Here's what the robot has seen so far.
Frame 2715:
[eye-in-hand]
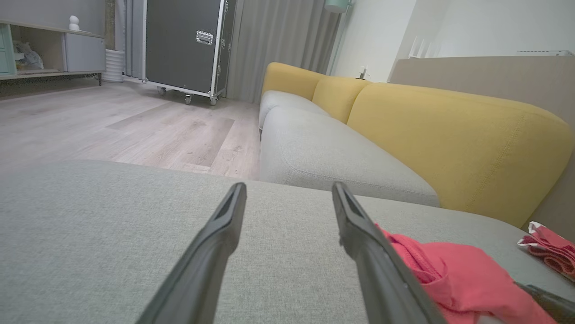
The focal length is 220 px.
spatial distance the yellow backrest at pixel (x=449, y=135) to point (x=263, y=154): 0.75 m
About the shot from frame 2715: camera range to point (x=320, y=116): 1.44 m
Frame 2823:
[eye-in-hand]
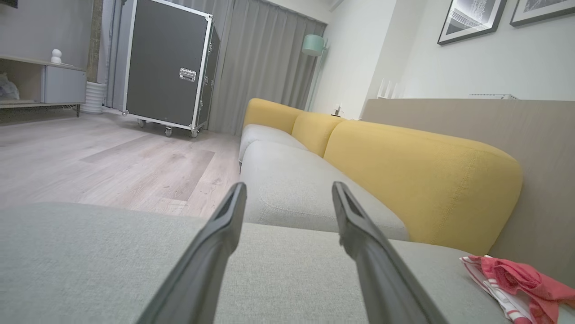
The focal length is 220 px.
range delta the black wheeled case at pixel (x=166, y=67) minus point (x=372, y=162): 1.07 m
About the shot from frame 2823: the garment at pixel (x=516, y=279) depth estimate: 0.35 m
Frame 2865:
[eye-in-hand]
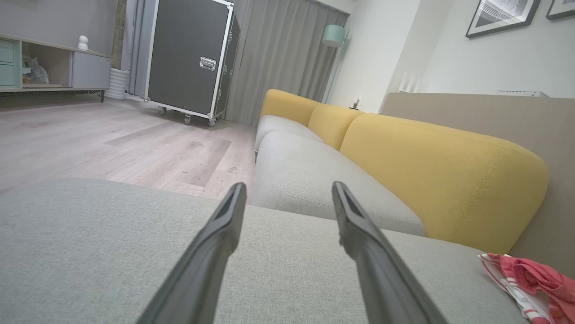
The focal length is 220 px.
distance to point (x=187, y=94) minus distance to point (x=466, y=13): 0.85 m
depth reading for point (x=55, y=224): 0.25 m
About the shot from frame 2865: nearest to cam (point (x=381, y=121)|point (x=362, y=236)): Point (x=362, y=236)
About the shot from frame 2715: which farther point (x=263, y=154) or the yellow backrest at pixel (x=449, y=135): Point (x=263, y=154)
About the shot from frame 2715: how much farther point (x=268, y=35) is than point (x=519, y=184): 2.53 m
